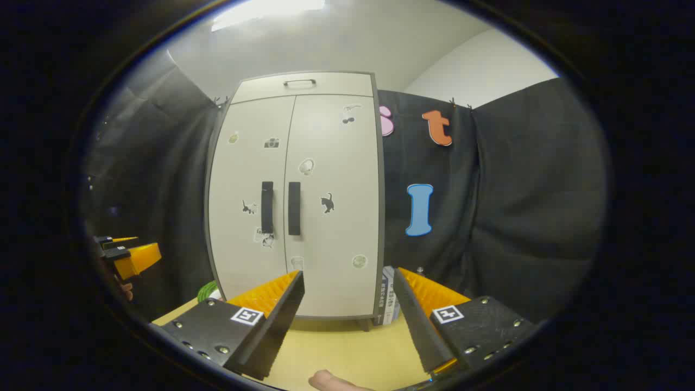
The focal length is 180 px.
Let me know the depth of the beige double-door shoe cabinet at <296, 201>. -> 41.7 cm.
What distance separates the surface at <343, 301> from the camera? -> 45.1 cm.
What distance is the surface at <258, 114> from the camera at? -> 44.5 cm.
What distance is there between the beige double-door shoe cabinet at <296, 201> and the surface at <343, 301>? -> 36.8 cm.
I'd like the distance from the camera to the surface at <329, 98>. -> 47.9 cm.
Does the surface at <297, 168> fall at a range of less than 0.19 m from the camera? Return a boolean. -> False
